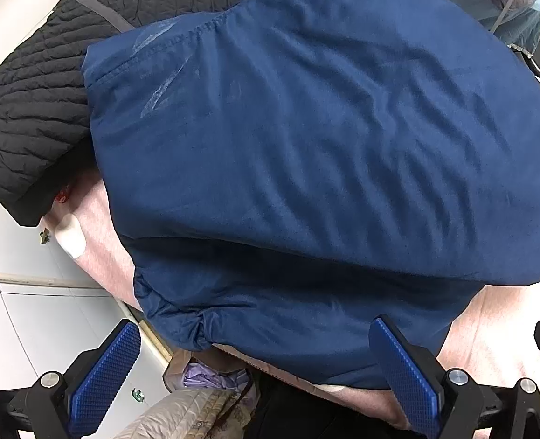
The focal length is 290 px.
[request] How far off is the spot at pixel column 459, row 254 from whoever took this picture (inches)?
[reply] about 7.1 inches
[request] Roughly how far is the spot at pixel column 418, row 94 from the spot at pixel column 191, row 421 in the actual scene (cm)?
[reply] about 67.1 centimetres
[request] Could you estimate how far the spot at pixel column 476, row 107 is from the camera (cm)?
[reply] about 16.8 centimetres
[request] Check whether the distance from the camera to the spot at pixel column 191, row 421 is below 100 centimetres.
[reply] yes
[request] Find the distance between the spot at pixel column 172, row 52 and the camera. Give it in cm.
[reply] about 25.1 centimetres
